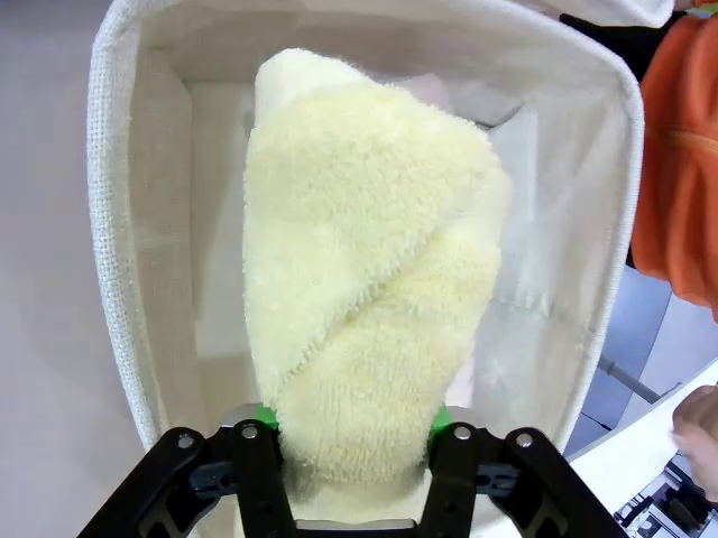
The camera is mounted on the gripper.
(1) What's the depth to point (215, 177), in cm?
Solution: I'd estimate 20.4 centimeters.
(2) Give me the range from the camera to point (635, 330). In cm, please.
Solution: That's 198.1 centimeters.
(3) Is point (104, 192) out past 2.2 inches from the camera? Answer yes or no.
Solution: yes
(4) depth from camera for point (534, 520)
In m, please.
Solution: Depth: 0.084 meters.
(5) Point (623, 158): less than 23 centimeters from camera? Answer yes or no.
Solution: yes
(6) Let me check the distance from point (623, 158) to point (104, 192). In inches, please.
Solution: Somewhere around 8.5 inches.
